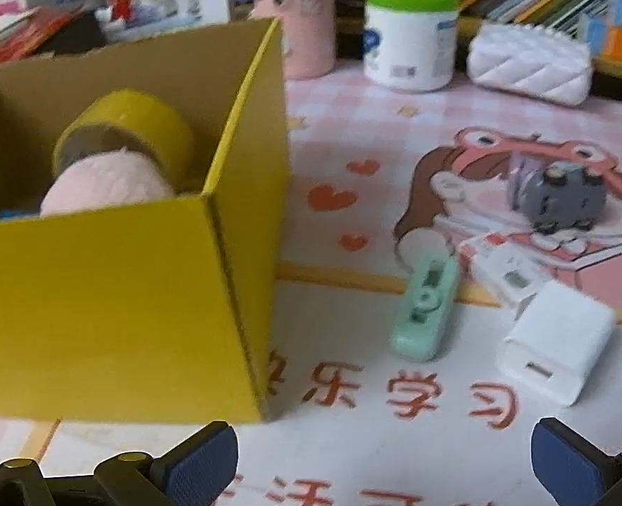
The mint green case at (425, 308) is how far from the camera? (in meters) Format: JSON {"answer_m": 0.256}
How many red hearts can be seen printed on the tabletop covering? Three red hearts can be seen.
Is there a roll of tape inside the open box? Yes, a roll of yellow tape is in the box.
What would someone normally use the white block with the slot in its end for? It is normally plugged into a wall socket to charge devices such as phones.
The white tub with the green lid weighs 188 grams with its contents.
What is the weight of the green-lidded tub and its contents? 188 grams
